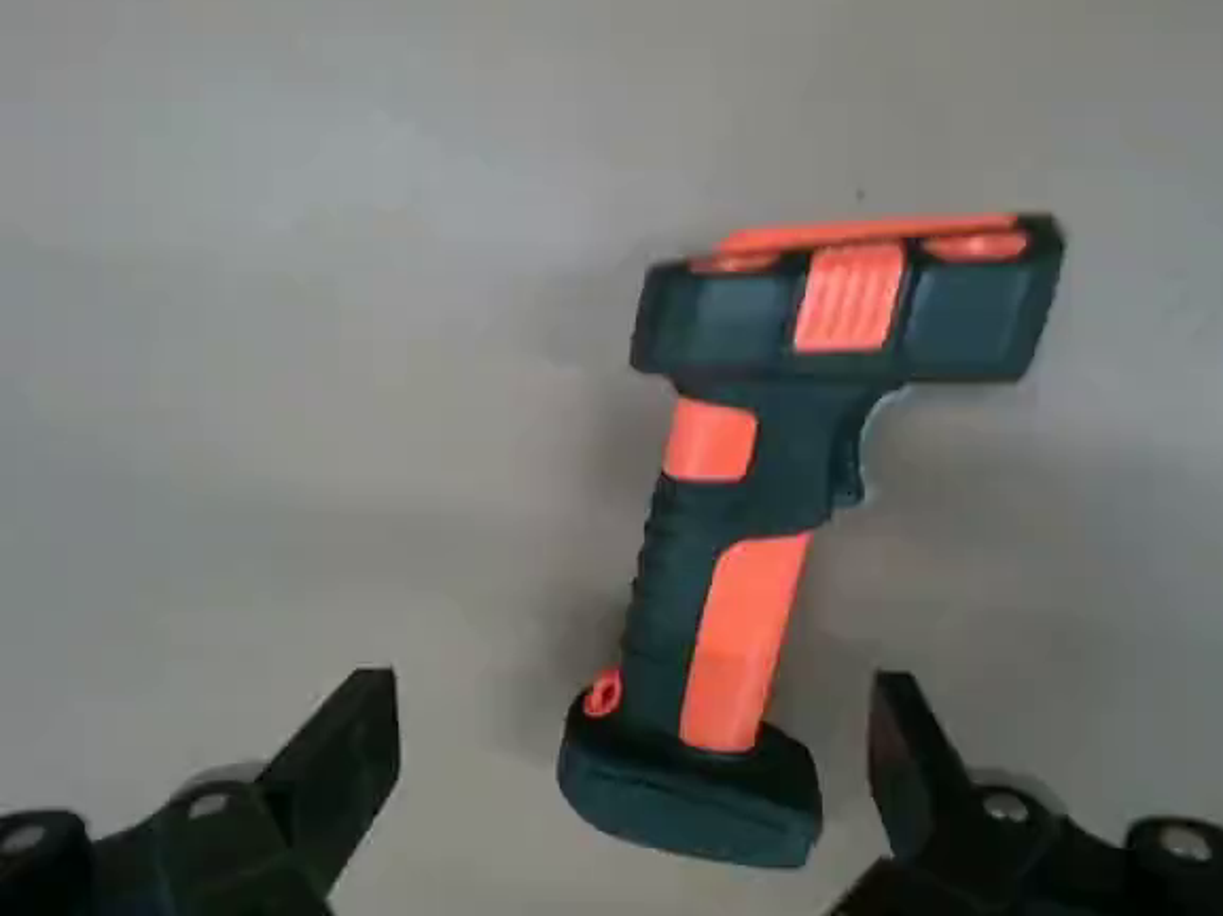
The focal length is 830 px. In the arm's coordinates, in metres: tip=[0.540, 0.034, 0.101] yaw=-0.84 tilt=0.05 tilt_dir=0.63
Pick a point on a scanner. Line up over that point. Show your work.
Scanner: at (742, 516)
Where the gripper would land: (653, 592)
Gap right in the image ~ 0.023 m
Gap up in the image ~ 0.022 m
Image right, in the arm's axes = (cos(yaw), sin(yaw)) = (cos(-0.84), sin(-0.84)) = (0.667, -0.745)
Image up, in the arm's axes = (-sin(yaw), cos(yaw)) = (0.745, 0.667)
Move = gap right * image right + gap up * image up = 0.023 * (0.667, -0.745) + 0.022 * (0.745, 0.667) = (0.032, -0.002) m
Goal = tip + move = (0.540, 0.034) + (0.032, -0.002) = (0.572, 0.032) m
Length of the move = sqrt(0.032**2 + (-0.002)**2) = 0.032 m
Lined up already (within 0.02 m)? 0.032 >= 0.02, so no
